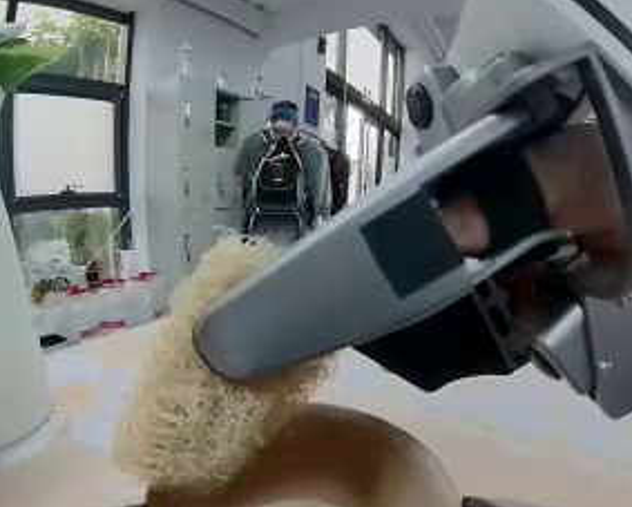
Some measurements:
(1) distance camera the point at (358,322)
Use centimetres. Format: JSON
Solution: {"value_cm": 9.6}
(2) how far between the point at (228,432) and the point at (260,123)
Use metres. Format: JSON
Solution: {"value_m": 2.800}
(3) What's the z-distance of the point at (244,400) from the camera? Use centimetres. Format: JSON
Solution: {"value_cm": 10.7}
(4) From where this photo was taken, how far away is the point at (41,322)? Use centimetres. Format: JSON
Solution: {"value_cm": 170.3}
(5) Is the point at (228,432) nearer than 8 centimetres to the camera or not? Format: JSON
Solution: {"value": false}
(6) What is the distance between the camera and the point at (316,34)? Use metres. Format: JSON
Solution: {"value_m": 3.156}
